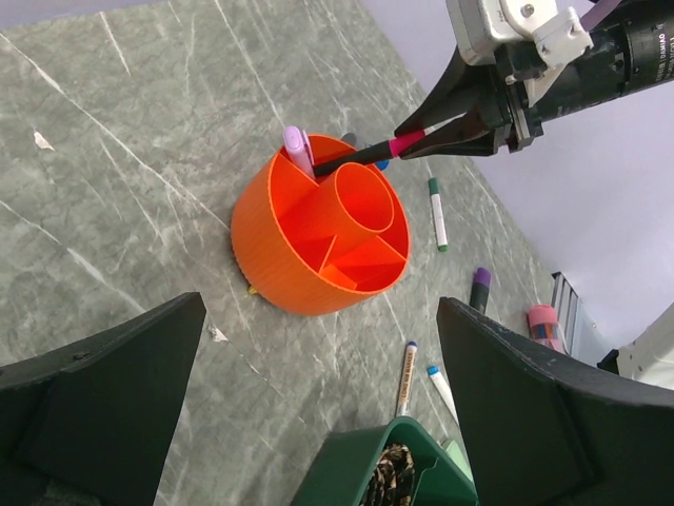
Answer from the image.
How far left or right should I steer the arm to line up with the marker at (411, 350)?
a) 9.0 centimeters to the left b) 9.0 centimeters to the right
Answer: b) 9.0 centimeters to the right
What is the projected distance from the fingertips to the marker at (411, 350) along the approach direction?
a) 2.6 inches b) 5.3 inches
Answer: b) 5.3 inches
